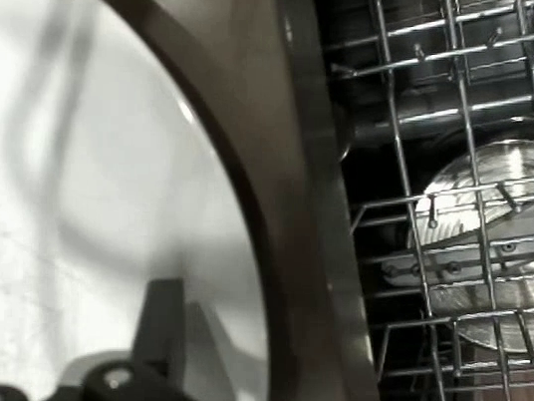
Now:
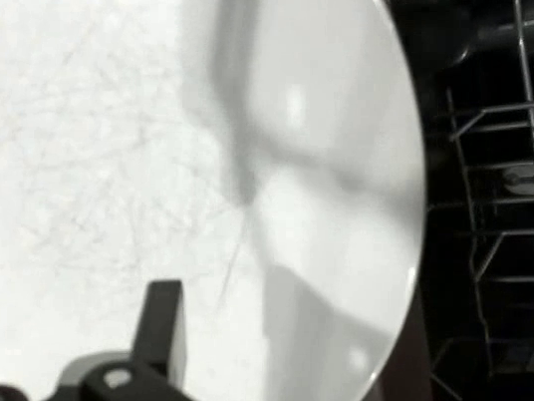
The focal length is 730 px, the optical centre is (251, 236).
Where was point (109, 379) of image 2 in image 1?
on the gripper
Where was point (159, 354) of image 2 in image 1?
on the gripper
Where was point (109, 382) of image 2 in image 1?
on the gripper
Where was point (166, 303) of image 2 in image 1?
on the gripper
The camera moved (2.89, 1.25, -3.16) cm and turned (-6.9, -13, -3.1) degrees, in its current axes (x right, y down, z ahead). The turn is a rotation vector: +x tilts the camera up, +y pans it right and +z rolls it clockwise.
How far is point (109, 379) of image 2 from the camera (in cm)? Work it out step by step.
Same point in image 1: it moves with the camera, so can't triangulate
Depth by eye ≈ 11.4 cm
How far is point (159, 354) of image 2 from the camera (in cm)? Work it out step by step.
Same point in image 1: it moves with the camera, so can't triangulate
Depth by eye ≈ 12.5 cm
